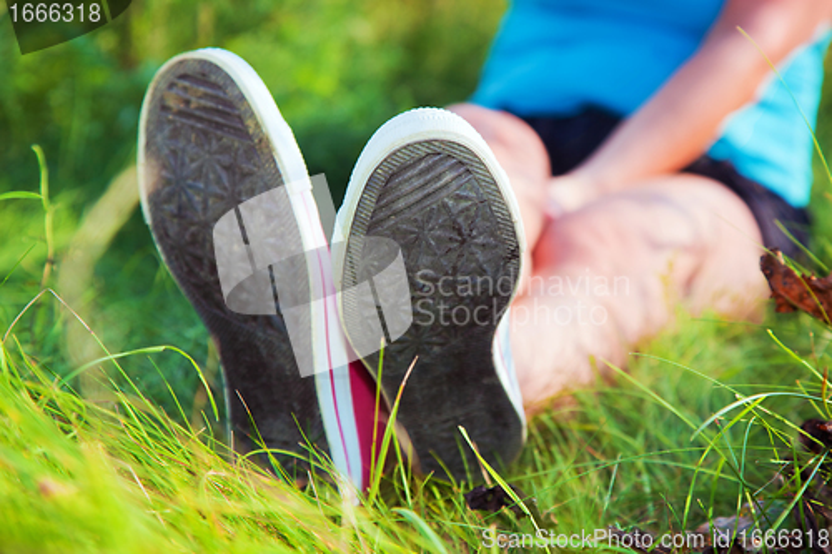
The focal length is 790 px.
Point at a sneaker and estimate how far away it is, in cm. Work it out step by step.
Pixel: (235, 255)
Endpoints: (182, 55), (358, 488)
Size in the image = sqrt((358 - 182)^2 + (488 - 55)^2) = 467 px
True size: about 27.2 cm
Distance from the camera = focal length * true size / size in the image = 790 * 27.2 / 467 = 46.0 cm
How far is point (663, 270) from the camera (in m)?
0.568
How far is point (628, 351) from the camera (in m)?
0.558
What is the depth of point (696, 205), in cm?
59.1
